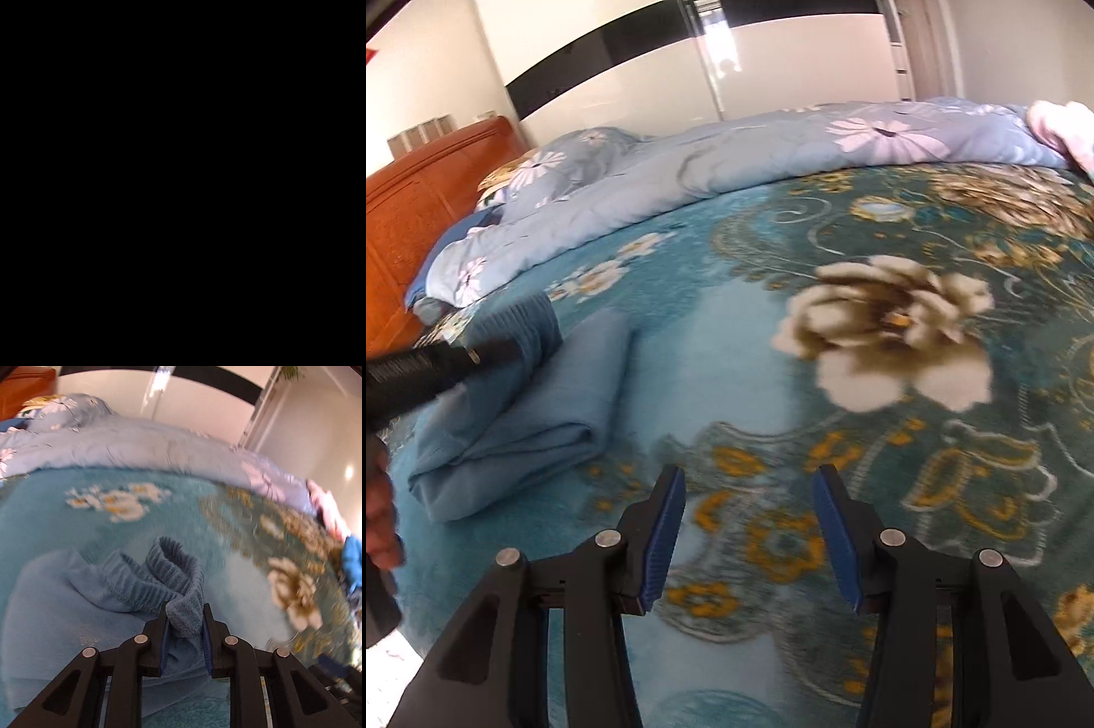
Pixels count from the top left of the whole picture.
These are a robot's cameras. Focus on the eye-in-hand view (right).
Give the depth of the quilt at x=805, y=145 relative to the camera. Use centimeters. 45.2
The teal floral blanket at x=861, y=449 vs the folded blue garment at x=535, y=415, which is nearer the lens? teal floral blanket
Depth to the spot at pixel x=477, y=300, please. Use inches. 25.8
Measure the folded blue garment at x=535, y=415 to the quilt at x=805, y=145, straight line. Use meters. 0.517
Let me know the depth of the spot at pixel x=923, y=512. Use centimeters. 11.9
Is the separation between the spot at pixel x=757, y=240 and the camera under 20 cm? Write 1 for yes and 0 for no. 0
